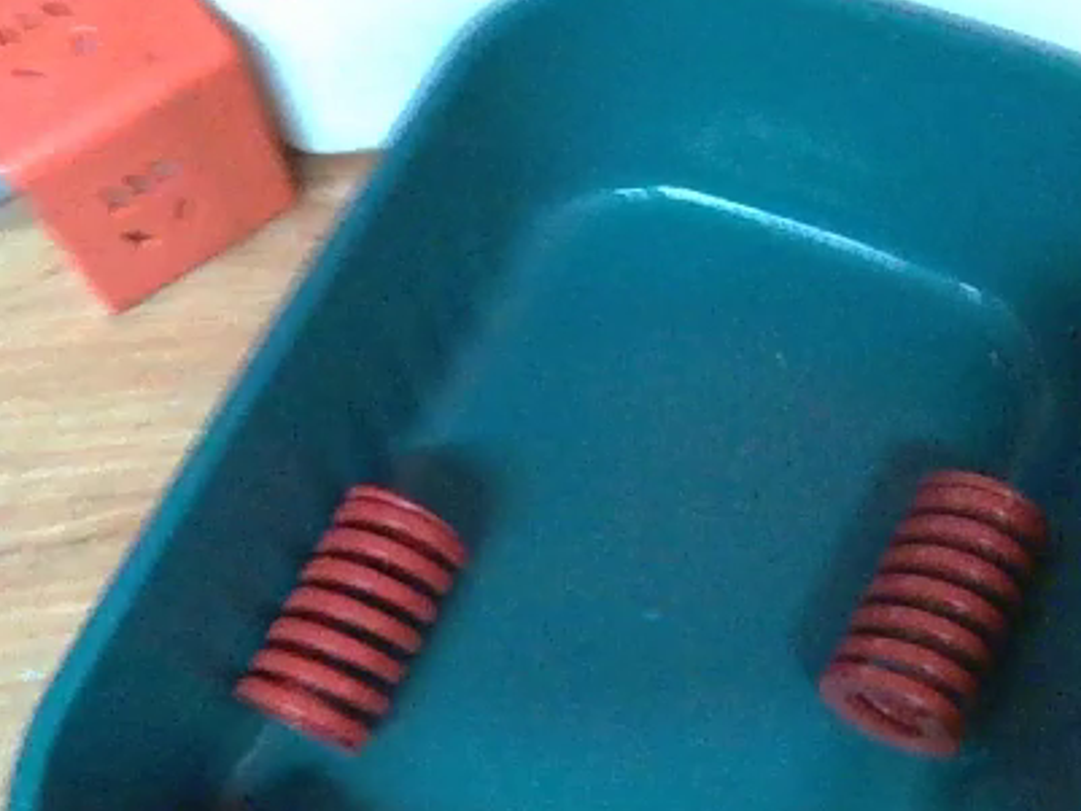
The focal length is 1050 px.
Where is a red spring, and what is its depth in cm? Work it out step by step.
Location: (909, 669)
Edges: (878, 735), (1005, 482)
Apparent span = √((1005 − 878)² + (735 − 482)²) = 283 px
Physical span ≈ 5.8 cm
Distance from the camera = focal length × physical span / apparent span = 1050 × 5.8 / 283 = 21.5 cm
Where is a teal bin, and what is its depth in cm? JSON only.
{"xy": [723, 246], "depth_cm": 26.7}
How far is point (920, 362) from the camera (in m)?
0.254
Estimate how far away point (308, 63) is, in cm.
25.2
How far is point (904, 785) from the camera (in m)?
0.221
